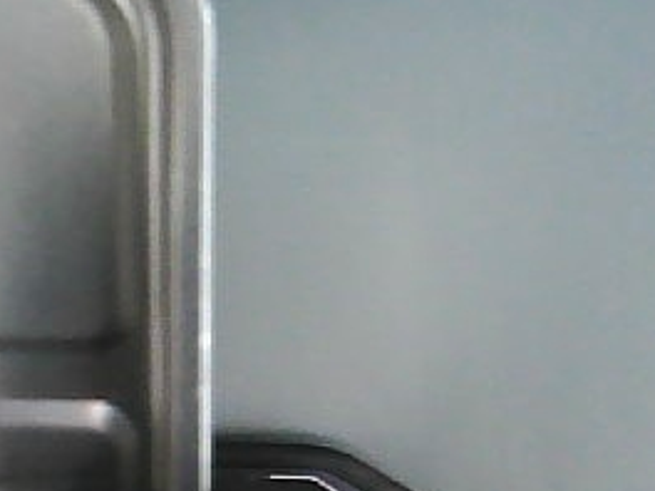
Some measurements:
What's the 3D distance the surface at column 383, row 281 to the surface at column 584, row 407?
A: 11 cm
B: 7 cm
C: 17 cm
C
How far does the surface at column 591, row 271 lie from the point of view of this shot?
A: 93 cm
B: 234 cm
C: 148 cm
A
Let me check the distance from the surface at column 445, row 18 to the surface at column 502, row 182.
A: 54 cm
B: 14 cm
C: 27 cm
B
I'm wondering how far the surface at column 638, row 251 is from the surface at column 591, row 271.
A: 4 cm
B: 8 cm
A
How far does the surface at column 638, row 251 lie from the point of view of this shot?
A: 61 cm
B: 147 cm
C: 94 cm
C
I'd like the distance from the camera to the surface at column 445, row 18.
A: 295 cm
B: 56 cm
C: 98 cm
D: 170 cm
C
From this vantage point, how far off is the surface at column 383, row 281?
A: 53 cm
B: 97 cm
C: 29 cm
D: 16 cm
B
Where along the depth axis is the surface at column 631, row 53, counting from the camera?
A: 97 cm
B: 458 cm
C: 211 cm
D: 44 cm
A
